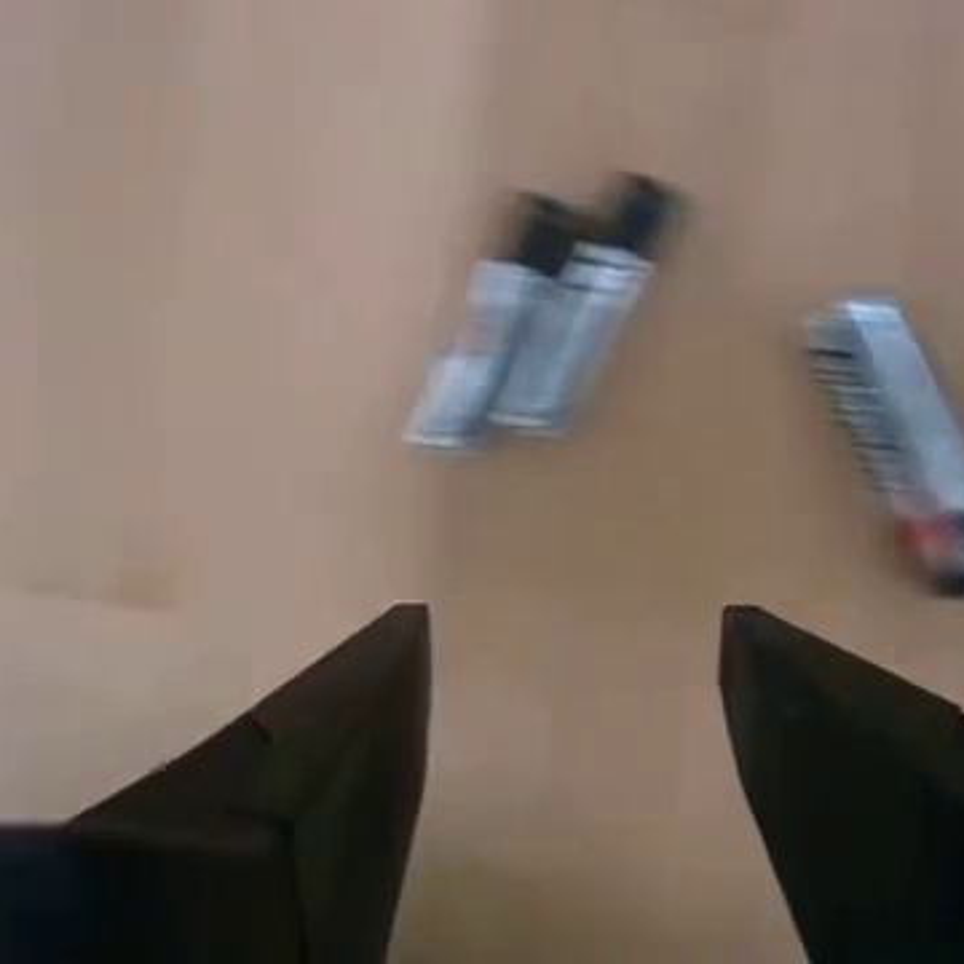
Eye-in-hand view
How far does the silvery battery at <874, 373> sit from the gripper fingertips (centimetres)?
Approx. 6 centimetres.

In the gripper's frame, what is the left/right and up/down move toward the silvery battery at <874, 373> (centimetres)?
Right: 4 centimetres / up: 3 centimetres.

